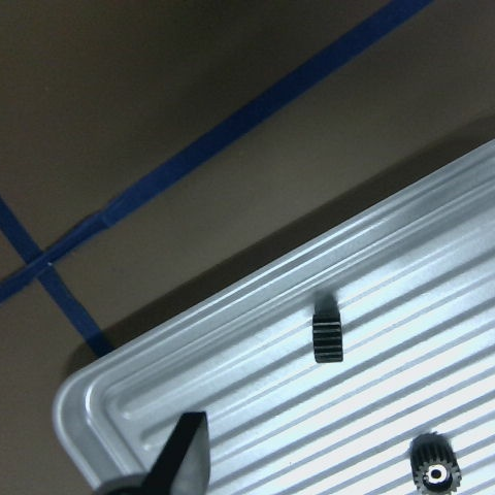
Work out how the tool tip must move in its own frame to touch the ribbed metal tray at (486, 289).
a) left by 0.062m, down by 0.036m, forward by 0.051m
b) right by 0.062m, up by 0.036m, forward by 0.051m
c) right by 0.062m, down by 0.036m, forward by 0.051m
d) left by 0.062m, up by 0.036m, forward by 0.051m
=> b
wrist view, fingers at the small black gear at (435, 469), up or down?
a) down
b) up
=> a
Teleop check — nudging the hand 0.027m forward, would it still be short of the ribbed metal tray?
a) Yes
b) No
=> a
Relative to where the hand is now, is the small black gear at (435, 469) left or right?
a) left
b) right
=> b
